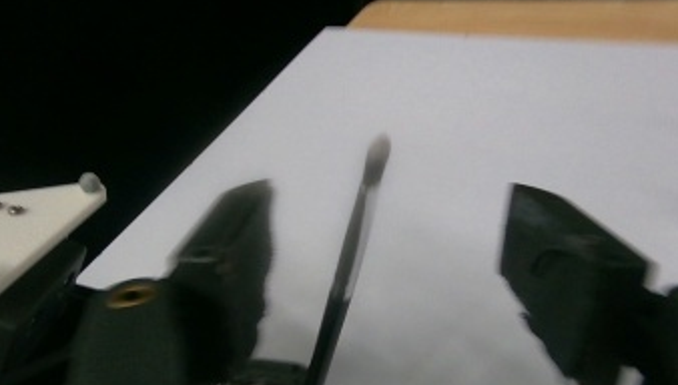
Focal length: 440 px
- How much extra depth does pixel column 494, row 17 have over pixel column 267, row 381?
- 31.3cm
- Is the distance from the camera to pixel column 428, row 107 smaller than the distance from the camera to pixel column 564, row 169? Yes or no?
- no
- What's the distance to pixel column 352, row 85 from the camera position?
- 45.6cm
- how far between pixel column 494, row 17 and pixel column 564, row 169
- 25.5cm
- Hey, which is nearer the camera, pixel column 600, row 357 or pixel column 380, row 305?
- pixel column 600, row 357
